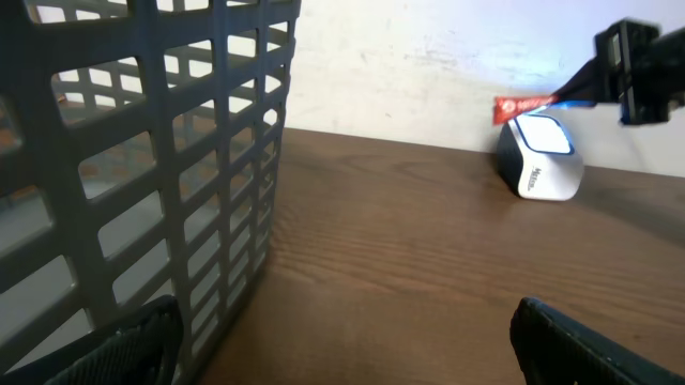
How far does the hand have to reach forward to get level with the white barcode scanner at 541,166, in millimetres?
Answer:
353 millimeters
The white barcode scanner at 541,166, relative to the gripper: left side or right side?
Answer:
right
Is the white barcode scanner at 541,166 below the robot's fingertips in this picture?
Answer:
no
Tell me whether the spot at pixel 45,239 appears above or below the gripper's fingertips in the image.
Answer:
above
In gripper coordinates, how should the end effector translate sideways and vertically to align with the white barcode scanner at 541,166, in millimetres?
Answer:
right: 259 millimeters; down: 95 millimeters
